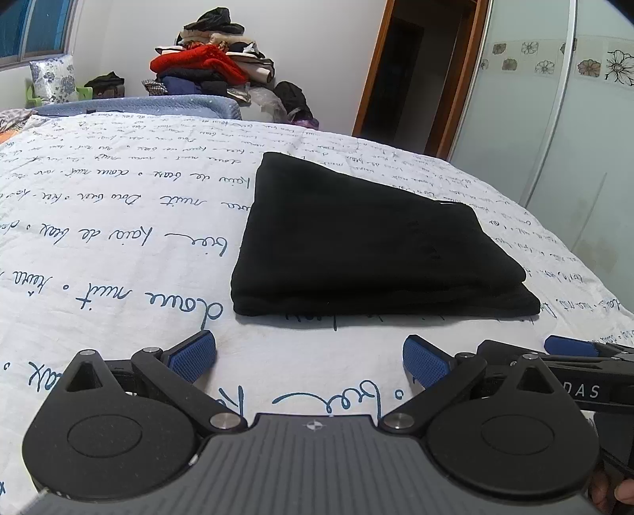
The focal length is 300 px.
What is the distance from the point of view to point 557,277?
12.82 inches

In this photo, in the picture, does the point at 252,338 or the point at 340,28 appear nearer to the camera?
the point at 252,338

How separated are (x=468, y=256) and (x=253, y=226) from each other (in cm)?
19.3

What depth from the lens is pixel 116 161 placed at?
32.4 cm

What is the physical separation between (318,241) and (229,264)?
0.223 feet

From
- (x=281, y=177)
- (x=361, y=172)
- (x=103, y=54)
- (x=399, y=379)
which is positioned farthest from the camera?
(x=103, y=54)

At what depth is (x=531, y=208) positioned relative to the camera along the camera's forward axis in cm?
87.2

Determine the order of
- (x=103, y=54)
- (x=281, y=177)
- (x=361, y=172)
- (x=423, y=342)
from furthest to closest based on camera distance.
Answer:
(x=103, y=54) > (x=361, y=172) > (x=281, y=177) > (x=423, y=342)

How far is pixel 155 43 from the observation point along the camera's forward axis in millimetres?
1866

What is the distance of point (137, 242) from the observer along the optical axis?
200 mm

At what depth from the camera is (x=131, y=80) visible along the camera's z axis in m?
2.027

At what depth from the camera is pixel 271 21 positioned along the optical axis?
6.325 ft

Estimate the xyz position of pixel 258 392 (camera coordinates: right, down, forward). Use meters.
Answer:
(-0.027, 0.060, 0.133)

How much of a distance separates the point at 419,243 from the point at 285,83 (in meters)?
2.554

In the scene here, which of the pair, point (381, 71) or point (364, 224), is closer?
point (364, 224)

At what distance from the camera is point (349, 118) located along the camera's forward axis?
2.527 metres

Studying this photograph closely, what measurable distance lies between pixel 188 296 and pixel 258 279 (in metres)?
0.046

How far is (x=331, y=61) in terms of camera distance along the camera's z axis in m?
2.195

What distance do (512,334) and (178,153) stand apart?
0.454 m

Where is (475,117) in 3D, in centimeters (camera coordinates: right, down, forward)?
(87.6, -81.8, 130.8)

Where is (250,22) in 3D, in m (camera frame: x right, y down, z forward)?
(-0.563, -2.135, 1.910)

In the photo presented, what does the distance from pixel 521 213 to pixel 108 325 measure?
72.7 centimetres

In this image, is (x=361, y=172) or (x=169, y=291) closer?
(x=169, y=291)
